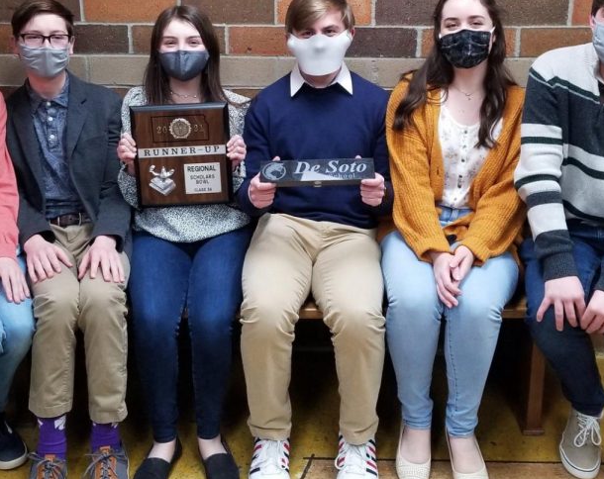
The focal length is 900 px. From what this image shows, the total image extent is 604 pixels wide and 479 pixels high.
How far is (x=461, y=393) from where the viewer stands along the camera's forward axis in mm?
2388

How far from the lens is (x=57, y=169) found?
8.46 feet

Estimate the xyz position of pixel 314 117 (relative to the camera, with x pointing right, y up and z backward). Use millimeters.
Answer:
(35, 351, -2580)

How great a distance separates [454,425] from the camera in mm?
2420

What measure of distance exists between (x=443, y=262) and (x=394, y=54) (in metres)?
0.81

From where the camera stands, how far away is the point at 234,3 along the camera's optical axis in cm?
282

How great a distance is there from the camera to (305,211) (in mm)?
2598

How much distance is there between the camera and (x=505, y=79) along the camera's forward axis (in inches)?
100

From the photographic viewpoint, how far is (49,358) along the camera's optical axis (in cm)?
231

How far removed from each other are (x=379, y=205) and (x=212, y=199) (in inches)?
18.5

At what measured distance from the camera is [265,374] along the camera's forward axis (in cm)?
233

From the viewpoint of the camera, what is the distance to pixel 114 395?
7.70ft

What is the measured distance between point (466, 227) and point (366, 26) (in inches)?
29.6

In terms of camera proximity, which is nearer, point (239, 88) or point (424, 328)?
point (424, 328)

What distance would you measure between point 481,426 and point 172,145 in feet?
4.02

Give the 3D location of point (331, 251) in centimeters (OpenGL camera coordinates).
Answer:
(8, -3, -250)

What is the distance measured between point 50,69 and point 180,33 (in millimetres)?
383

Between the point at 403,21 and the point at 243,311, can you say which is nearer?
the point at 243,311

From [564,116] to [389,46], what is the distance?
69 cm

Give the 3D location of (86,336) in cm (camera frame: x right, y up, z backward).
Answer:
(-56, -25, -230)
